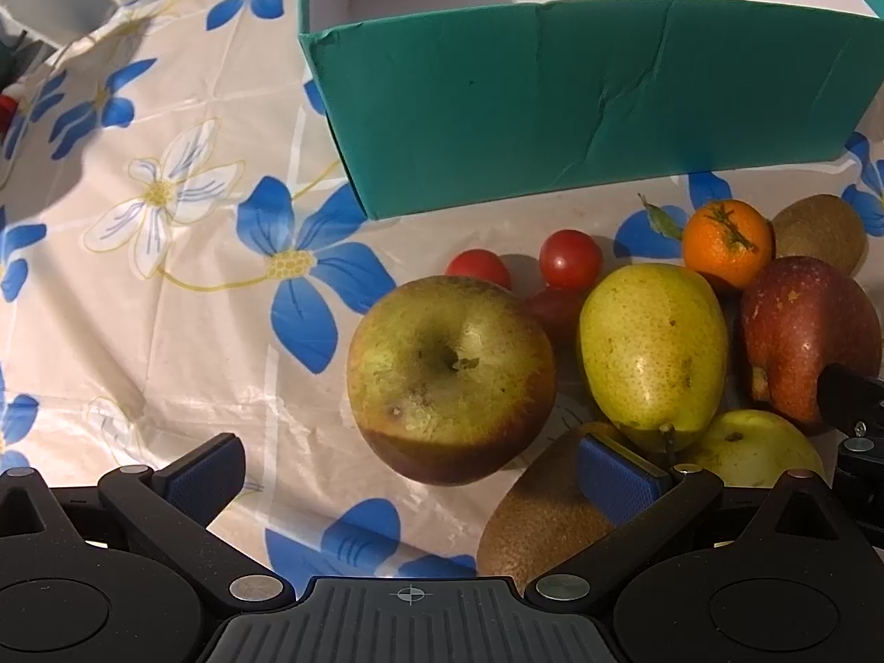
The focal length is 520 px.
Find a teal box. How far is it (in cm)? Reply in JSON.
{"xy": [509, 26], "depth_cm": 14.7}
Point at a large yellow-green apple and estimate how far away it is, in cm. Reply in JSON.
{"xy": [451, 381], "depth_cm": 15.2}
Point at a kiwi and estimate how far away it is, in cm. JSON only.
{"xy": [822, 227], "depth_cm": 17.2}
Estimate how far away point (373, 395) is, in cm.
15.7
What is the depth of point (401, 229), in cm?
24.0
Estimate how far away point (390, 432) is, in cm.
15.5
